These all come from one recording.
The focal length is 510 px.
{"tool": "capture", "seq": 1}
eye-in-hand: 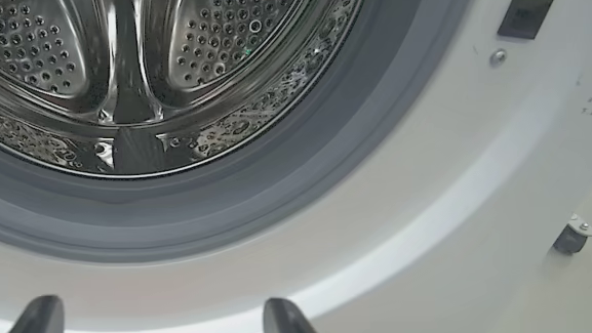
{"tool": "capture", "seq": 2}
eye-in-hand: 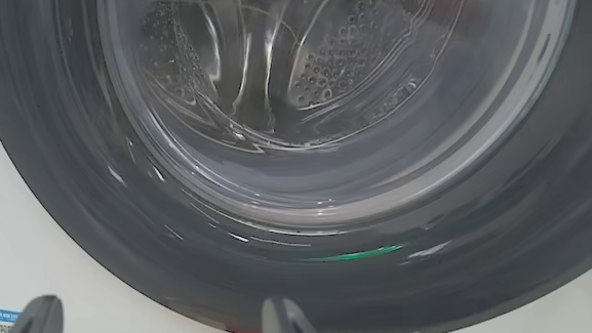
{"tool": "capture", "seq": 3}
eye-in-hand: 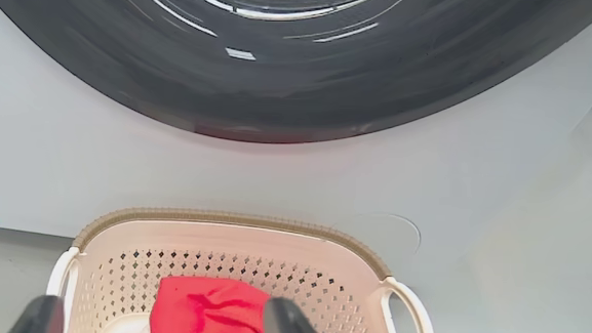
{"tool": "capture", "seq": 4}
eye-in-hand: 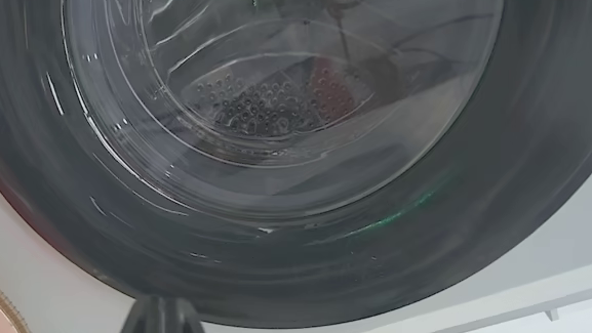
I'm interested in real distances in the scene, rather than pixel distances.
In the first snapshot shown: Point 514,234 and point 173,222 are 21.3 cm apart.
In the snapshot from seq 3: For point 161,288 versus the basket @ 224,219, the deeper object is the basket @ 224,219.
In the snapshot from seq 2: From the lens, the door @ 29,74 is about 33.3 cm away.
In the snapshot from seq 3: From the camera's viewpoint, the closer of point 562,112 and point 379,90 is point 379,90.
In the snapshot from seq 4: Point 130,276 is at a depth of 39.2 cm.
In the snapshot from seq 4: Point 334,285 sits 41.0 cm from the camera.
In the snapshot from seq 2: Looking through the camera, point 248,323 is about 40.6 cm away.
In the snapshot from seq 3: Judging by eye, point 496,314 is 66.7 cm from the camera.
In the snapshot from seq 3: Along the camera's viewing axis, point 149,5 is 33.5 cm out.
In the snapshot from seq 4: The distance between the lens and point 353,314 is 41.7 cm.
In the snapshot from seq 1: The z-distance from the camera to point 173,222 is 29.1 cm.
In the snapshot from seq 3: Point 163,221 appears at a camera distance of 42.9 cm.
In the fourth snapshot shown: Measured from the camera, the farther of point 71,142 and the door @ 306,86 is the door @ 306,86.
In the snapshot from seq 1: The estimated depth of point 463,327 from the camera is 40.0 cm.
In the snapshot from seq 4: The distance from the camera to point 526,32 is 36.0 cm.
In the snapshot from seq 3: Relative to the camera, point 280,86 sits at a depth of 37.3 cm.
